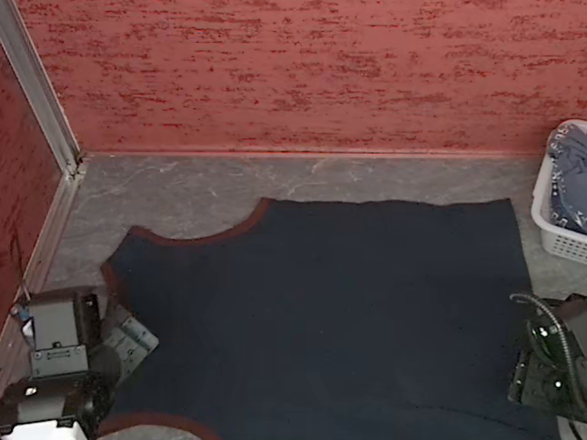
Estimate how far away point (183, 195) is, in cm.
118.0
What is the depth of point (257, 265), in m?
1.093
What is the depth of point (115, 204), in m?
1.168
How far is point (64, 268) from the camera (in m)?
1.079
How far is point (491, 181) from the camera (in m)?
1.215
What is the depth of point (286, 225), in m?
1.124
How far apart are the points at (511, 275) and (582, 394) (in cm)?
43.0
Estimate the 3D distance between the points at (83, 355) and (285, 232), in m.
0.530
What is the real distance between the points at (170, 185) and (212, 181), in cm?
7.5
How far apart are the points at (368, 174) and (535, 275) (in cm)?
35.1
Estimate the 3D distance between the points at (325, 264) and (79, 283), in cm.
39.8
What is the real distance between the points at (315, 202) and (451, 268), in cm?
27.2
